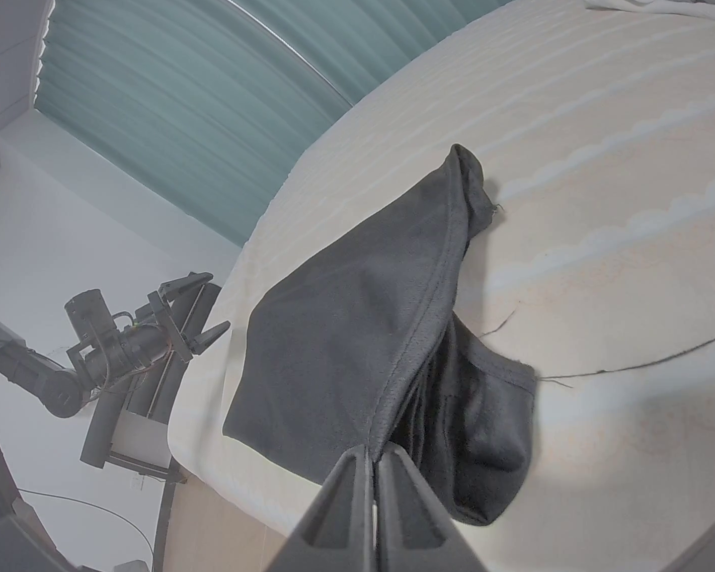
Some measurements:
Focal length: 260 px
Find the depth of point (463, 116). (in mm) Approx. 293 mm
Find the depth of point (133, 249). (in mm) Approx. 1856 mm
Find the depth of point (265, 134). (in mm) Approx. 1564 mm
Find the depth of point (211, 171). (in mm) Approx. 1785 mm
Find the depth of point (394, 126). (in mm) Approx. 464 mm
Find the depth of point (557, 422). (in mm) Approx. 81 mm
